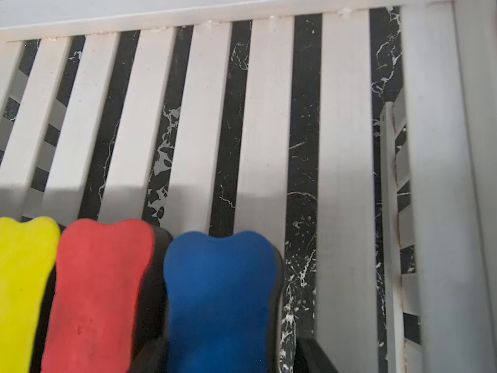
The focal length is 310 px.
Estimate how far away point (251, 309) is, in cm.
9.1
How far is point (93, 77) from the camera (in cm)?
16.1
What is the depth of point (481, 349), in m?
0.094
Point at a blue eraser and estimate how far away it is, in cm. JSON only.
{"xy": [220, 295], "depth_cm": 9.4}
